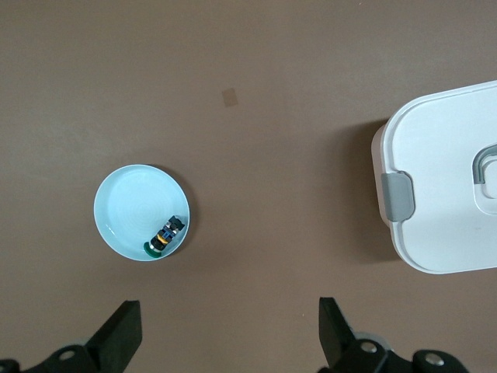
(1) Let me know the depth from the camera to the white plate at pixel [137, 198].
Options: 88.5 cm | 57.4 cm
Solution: 57.4 cm
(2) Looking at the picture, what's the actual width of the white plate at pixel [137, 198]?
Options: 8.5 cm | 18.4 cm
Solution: 18.4 cm
